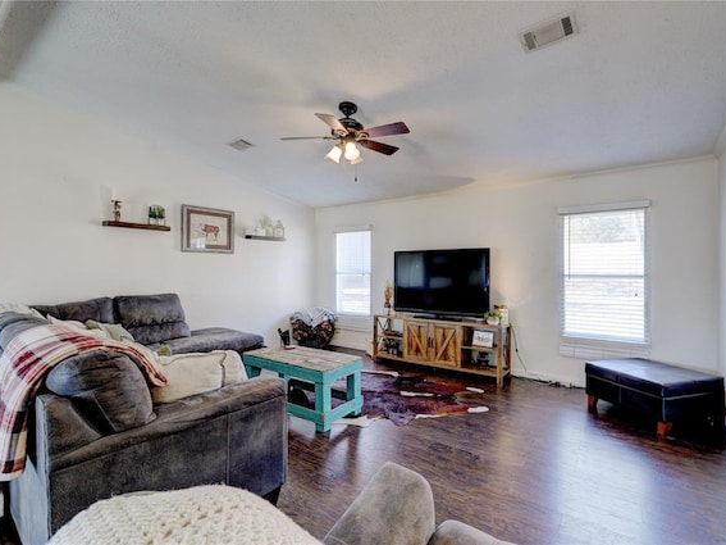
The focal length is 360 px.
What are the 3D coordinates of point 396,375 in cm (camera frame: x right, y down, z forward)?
(42, 127, 446)

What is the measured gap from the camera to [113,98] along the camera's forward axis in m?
3.61

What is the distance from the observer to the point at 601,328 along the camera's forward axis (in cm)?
385

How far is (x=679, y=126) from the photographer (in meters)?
2.87

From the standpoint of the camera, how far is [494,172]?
4.11 meters

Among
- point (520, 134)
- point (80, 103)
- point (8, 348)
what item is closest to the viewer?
point (8, 348)

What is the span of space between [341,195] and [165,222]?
2.39 metres

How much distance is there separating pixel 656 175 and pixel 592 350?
1919 millimetres

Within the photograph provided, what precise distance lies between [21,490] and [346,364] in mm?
1974

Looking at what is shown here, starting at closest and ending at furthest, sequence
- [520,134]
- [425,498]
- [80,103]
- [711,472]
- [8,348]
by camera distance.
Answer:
[425,498] → [8,348] → [711,472] → [520,134] → [80,103]

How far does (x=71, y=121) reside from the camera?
392 cm

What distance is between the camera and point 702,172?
3.33 metres

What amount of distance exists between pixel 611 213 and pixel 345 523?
4125 millimetres

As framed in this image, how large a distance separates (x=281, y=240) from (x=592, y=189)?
4319mm

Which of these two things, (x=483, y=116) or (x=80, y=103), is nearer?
(x=483, y=116)

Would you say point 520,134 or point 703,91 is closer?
point 703,91

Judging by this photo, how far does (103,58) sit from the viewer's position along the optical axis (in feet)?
9.77

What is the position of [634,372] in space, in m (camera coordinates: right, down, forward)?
(2.36, 0.87, 3.07)

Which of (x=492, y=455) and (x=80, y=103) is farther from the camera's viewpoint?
(x=80, y=103)

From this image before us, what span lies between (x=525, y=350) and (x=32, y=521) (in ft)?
14.3

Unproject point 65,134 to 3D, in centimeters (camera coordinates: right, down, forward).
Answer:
(-309, -144, 389)

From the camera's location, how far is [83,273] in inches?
158

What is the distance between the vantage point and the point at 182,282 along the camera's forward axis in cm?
480
